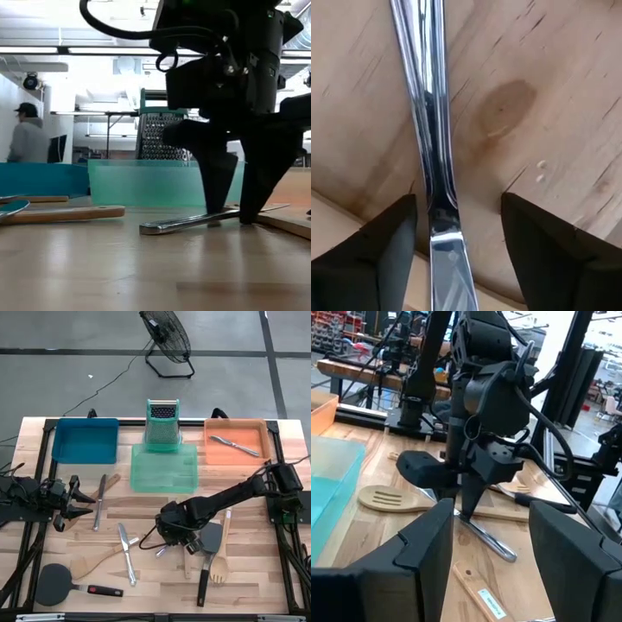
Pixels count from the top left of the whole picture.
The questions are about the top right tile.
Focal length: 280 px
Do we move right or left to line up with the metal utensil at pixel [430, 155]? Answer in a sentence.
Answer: With respect to the fingers, the metal utensil at pixel [430, 155] is located on the left.
